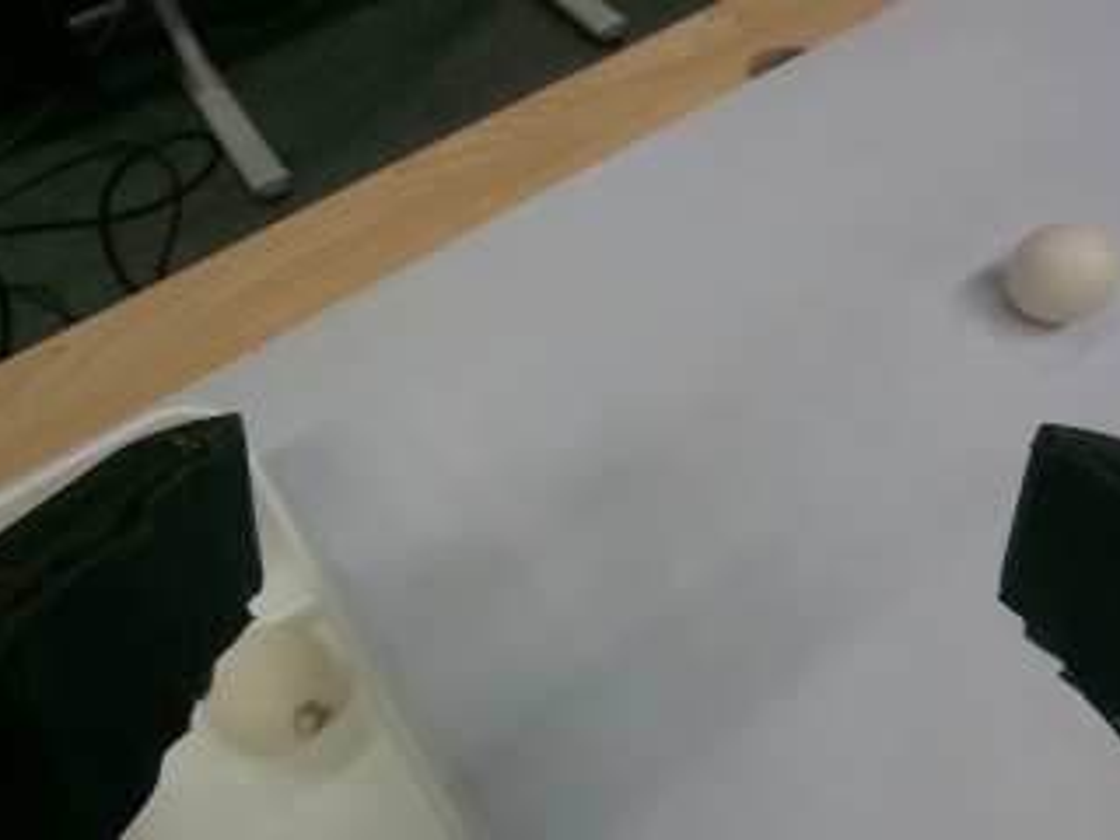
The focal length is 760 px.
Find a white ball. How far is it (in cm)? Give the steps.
Pixel: (1062, 274)
Edge pixels: (1029, 238), (1098, 307)
Apparent size = √((1098 - 1029)² + (307 - 238)²) = 98 px
Physical size ≈ 3.8 cm
Depth = focal length × physical size / apparent size = 760 × 3.8 / 98 = 29.5 cm
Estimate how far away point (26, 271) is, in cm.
131.0
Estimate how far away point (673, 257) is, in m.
0.355
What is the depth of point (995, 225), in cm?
35.2
